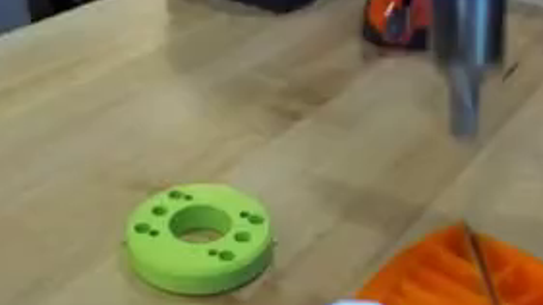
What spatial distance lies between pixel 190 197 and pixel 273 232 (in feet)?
0.19

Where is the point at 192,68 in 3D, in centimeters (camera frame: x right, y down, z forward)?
(-7.1, -7.5, 65.5)

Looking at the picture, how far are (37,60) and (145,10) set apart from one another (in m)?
0.15

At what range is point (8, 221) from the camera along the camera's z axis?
1.497ft

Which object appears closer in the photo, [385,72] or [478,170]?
[478,170]

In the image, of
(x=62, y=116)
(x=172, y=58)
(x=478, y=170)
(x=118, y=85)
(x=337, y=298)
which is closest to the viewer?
(x=337, y=298)

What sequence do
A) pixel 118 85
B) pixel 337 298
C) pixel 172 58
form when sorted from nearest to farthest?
1. pixel 337 298
2. pixel 118 85
3. pixel 172 58

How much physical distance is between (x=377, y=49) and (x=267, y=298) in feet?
1.22

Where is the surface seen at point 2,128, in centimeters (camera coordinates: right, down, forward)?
(-20.6, -1.7, 55.4)

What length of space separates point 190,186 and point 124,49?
0.27 metres

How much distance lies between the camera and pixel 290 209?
18.80 inches

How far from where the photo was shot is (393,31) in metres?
0.69

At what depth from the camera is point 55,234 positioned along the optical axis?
446 mm

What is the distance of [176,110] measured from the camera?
58.7 centimetres

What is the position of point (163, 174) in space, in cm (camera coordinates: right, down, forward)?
(-7.7, 1.6, 50.7)

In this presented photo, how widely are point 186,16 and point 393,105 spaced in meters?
0.26

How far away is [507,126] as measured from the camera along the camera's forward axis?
0.58m

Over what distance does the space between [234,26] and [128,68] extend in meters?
0.14

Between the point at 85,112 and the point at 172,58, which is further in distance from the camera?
the point at 172,58

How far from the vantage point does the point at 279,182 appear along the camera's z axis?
1.655 feet

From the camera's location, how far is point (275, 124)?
1.884ft

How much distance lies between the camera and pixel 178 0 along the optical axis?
79.3cm

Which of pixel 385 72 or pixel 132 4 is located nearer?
pixel 385 72
